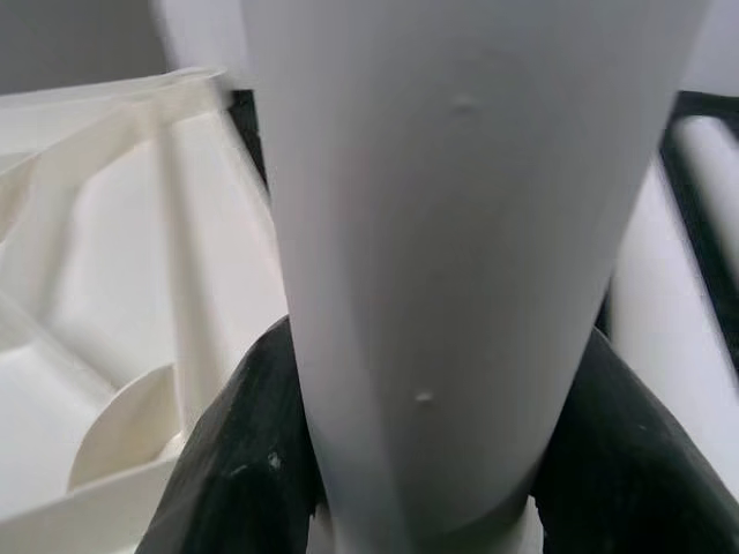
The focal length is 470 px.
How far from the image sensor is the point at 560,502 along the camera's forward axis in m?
0.061

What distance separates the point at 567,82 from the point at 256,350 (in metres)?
0.054

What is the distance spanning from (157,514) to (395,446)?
0.031 m

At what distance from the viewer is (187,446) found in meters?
0.061

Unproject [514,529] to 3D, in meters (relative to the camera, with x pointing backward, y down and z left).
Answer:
(-0.066, 0.037, -0.021)

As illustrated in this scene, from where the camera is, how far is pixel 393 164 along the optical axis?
0.048 meters

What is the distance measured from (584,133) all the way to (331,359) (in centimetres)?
3.6

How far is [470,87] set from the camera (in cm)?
4.3

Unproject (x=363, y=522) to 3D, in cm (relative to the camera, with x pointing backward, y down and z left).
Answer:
(-6.4, 3.5, 0.1)

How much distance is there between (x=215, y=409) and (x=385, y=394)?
0.026 m

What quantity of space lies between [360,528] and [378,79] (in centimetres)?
5.8

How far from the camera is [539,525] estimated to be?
7.0 cm

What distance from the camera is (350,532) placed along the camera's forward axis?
0.219ft

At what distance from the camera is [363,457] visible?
5.9cm

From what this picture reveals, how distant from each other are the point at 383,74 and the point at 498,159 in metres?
0.014

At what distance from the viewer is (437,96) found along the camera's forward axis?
44mm

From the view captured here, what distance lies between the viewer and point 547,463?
0.204 ft

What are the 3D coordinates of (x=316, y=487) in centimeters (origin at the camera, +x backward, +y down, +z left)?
(-6.6, 3.1, 0.7)
